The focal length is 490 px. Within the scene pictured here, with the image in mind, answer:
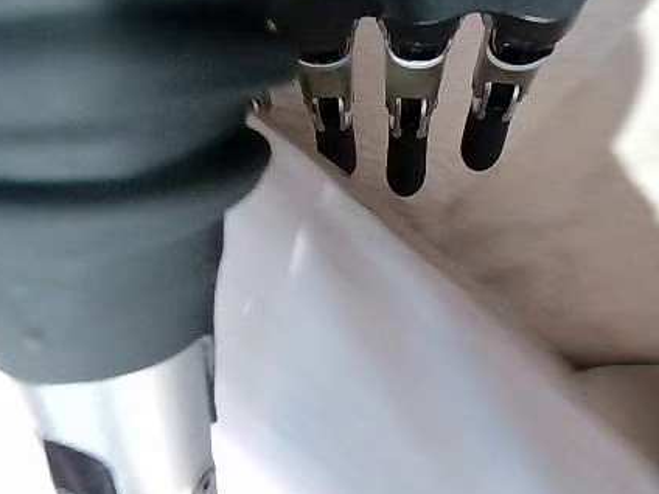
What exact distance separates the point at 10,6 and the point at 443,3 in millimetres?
77

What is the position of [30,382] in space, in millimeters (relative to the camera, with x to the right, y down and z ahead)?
(-49, 23, 81)

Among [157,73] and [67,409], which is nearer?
[157,73]

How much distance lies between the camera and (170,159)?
6.6 cm

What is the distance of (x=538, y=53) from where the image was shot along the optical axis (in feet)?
0.439

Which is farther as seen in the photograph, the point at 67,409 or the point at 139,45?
the point at 67,409

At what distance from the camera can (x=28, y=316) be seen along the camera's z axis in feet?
0.241

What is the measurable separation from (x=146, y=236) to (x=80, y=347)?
0.92 inches

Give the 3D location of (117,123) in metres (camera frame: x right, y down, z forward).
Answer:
(-0.025, -0.014, 0.060)

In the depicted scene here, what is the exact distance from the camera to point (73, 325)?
75 millimetres

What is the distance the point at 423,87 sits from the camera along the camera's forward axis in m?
0.155

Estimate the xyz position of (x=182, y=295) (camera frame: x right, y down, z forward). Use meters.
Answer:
(-0.024, 0.008, 0.081)

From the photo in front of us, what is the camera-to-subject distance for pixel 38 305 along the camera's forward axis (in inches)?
2.86

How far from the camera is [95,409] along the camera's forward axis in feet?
0.276

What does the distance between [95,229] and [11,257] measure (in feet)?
0.041

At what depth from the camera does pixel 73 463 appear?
0.295 ft

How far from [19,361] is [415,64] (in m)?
0.123

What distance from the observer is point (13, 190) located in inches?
2.49

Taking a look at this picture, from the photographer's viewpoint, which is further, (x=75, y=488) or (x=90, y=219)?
(x=75, y=488)

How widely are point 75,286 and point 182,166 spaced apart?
0.023 meters

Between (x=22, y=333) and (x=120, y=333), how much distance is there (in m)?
0.014
